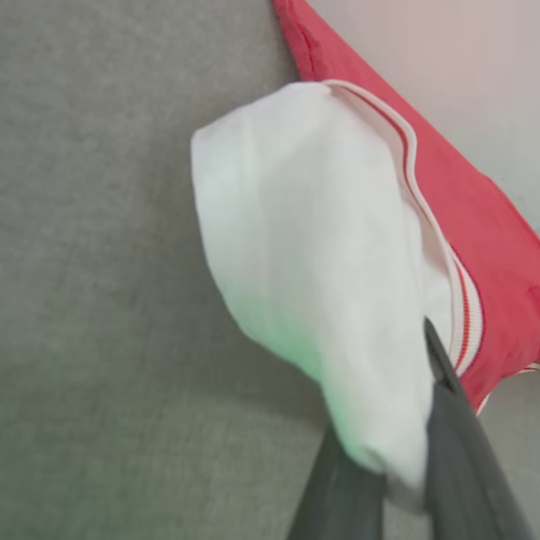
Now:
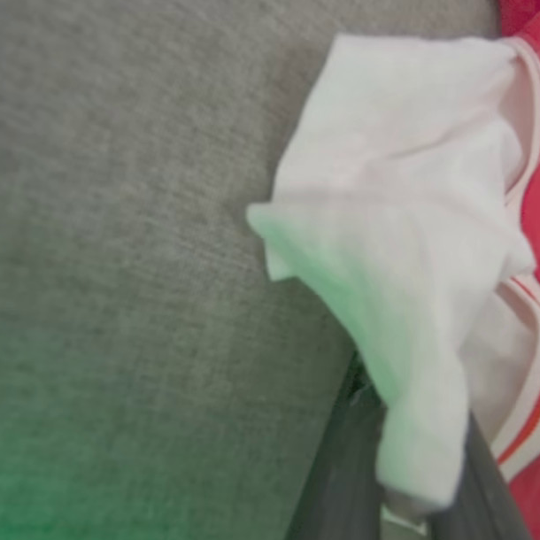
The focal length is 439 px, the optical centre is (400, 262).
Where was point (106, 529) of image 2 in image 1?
out of view
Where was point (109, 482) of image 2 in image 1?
out of view
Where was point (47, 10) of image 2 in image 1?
out of view
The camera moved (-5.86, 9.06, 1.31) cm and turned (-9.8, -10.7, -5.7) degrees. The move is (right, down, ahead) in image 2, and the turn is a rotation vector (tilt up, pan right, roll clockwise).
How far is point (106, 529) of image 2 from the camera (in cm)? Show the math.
Match in image 1: out of view, so can't triangulate
Depth ~ 7.4 cm
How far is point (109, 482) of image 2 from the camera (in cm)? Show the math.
Match in image 1: out of view, so can't triangulate
Depth ~ 7.6 cm
